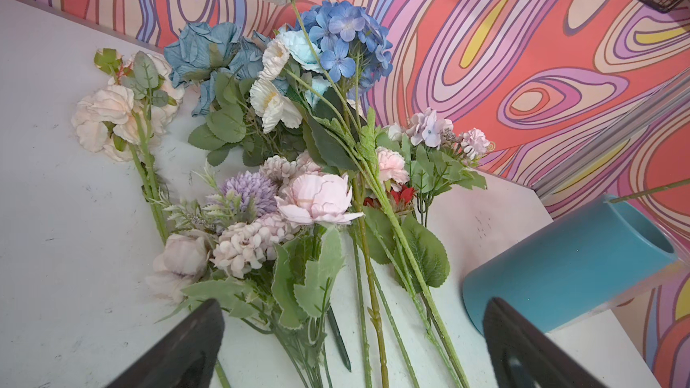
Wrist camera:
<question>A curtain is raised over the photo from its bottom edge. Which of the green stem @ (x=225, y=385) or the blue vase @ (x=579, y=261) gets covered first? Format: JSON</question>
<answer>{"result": "the green stem"}</answer>
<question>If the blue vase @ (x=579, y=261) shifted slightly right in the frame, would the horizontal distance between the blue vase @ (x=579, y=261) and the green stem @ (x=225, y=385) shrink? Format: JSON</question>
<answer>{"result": "no"}</answer>
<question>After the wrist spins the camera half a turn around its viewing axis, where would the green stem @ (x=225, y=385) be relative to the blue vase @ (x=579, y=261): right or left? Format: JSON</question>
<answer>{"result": "right"}</answer>
